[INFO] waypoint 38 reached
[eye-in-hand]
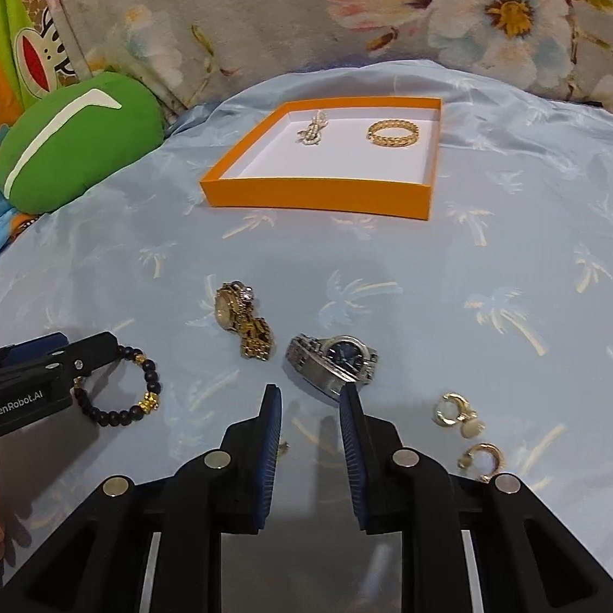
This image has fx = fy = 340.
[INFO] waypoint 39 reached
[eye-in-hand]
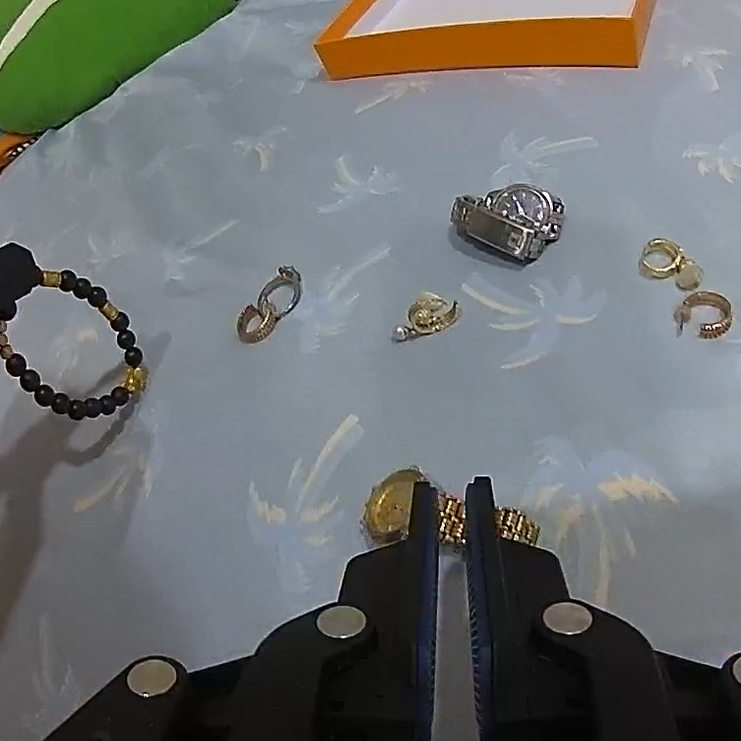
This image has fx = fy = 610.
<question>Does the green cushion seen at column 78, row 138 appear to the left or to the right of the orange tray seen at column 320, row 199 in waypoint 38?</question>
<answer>left</answer>
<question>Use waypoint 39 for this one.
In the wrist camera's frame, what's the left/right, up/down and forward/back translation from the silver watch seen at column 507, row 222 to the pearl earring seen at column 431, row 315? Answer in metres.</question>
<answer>left 0.027, down 0.033, forward 0.001</answer>
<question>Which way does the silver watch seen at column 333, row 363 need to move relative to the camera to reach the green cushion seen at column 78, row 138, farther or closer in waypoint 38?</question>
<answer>farther</answer>
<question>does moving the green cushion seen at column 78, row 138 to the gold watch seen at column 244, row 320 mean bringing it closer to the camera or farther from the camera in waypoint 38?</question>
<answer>closer</answer>
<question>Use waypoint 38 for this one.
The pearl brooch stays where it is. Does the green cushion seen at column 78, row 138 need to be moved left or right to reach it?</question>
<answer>right</answer>
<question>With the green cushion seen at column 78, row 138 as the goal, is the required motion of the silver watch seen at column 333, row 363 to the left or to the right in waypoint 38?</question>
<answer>left</answer>
